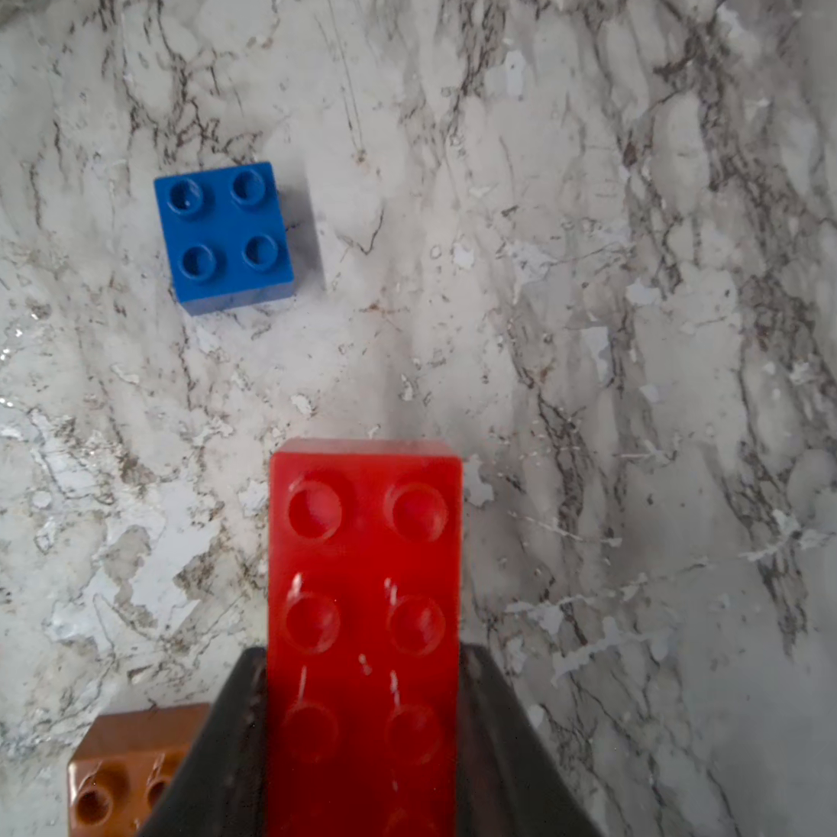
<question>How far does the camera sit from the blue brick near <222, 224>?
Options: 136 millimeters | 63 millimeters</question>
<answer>136 millimeters</answer>
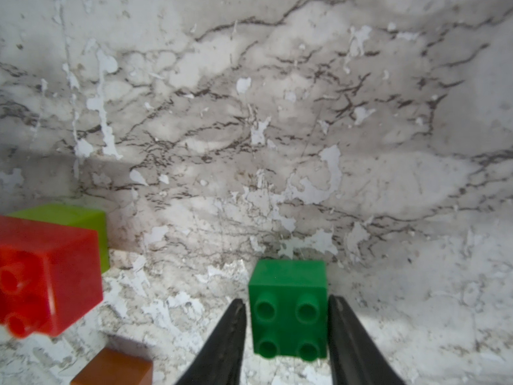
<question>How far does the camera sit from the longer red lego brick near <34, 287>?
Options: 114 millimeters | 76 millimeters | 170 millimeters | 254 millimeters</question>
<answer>76 millimeters</answer>
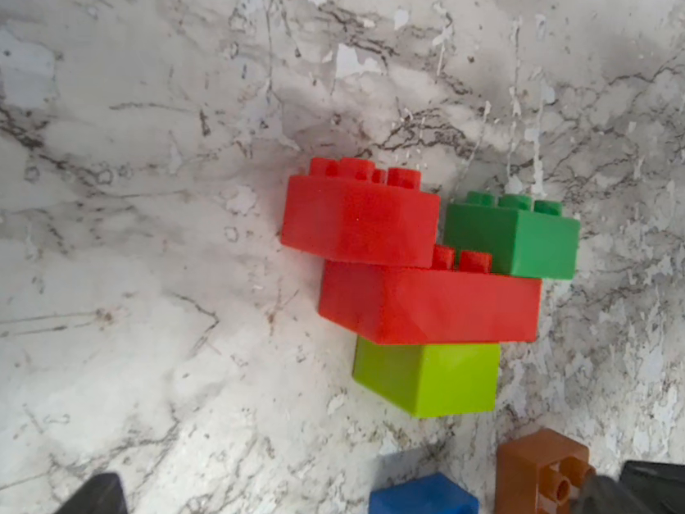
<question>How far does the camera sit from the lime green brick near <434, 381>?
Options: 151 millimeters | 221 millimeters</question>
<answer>151 millimeters</answer>
